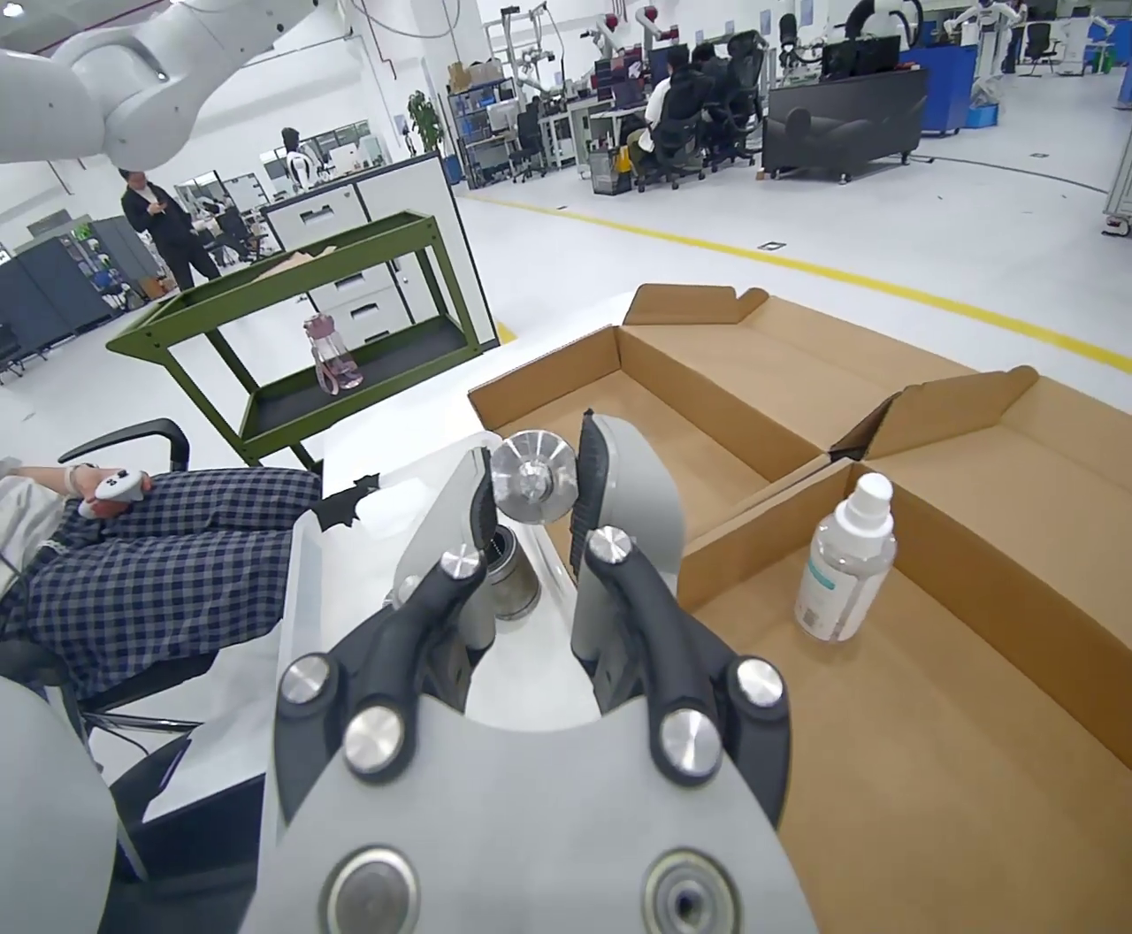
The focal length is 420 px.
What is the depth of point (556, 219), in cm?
399.6
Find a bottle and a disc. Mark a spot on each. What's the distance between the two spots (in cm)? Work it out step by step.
Bottle: pixel (845, 566), depth: about 21.6 cm
Disc: pixel (528, 478), depth: about 12.3 cm
Gap in the image plane: about 17.2 cm
Depth gap = 21.6 - 12.3 = 9.3 cm
Straight-line distance = sqrt(gap in the image plane^2 + depth gap^2) = sqrt(17.2^2 + 9.3^2) = 19.6 cm
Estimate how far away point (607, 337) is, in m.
0.55
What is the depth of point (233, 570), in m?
0.59
